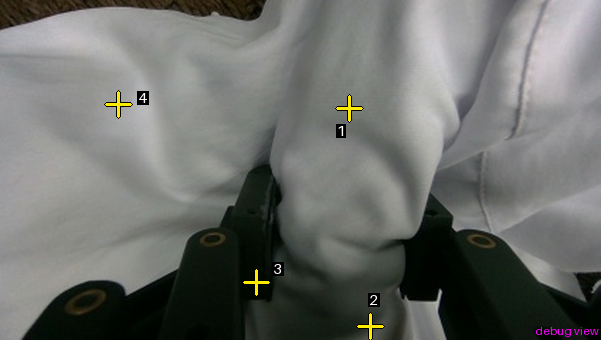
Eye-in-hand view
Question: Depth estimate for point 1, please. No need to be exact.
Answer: 77 millimetres

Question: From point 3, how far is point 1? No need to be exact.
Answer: 49 millimetres

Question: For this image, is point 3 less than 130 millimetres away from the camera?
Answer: yep

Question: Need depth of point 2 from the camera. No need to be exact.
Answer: 81 millimetres

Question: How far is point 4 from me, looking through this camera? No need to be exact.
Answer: 116 millimetres

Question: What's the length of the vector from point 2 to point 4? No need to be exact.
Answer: 116 millimetres

